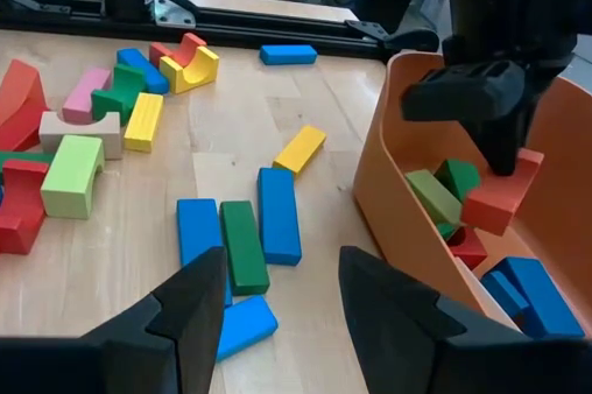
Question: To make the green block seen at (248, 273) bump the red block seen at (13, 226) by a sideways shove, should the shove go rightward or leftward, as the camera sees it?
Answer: leftward

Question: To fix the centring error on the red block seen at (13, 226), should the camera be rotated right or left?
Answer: left

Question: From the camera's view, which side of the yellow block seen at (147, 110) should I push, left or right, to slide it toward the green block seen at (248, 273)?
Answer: left

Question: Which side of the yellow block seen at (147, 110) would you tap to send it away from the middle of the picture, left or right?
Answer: right

